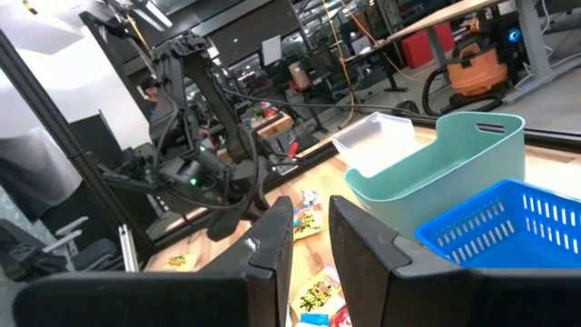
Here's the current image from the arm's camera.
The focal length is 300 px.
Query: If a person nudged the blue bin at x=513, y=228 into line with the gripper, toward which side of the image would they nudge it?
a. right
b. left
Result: b
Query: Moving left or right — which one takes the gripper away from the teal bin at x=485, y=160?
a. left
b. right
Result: a
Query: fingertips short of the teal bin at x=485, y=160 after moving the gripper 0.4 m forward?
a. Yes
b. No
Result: b
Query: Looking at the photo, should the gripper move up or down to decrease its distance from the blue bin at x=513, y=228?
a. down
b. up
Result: a
